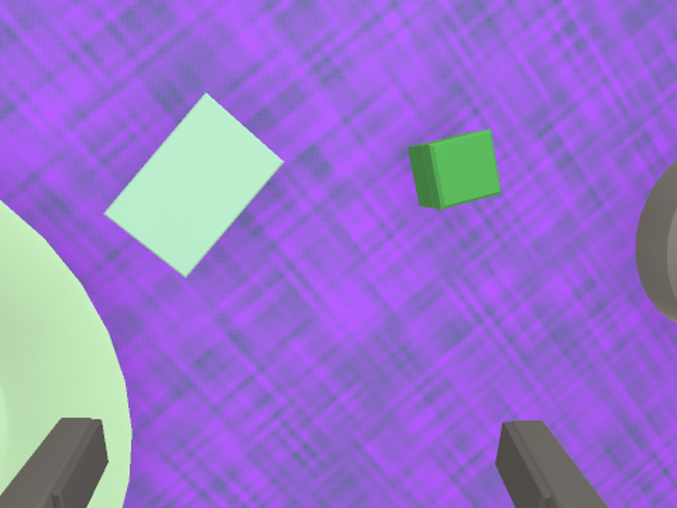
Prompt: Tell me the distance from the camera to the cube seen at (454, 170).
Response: The distance between the camera and the cube seen at (454, 170) comes out to 192 mm.

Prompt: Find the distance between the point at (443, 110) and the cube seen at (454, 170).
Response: From the point at (443, 110) to the cube seen at (454, 170) it is 35 mm.

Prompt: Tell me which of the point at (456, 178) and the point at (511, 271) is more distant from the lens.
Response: Of the point at (456, 178) and the point at (511, 271), the more distant from the viewpoint is the point at (511, 271).

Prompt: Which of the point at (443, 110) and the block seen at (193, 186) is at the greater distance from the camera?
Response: Of the point at (443, 110) and the block seen at (193, 186), the one with the larger depth is the point at (443, 110).

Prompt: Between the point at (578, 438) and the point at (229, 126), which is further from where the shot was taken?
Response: Measured from the camera, the farther of the point at (229, 126) and the point at (578, 438) is the point at (578, 438).

